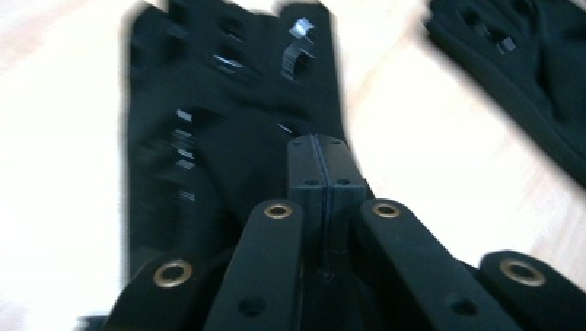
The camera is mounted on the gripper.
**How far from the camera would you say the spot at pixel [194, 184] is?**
4.2 inches

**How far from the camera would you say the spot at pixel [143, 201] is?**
4.2 inches

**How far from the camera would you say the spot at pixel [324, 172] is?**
3.5 inches

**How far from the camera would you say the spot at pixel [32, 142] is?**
5.1 inches

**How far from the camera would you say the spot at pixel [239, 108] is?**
4.9 inches

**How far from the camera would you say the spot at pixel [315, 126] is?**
5.0 inches

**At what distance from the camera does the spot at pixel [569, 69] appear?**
6.3 inches

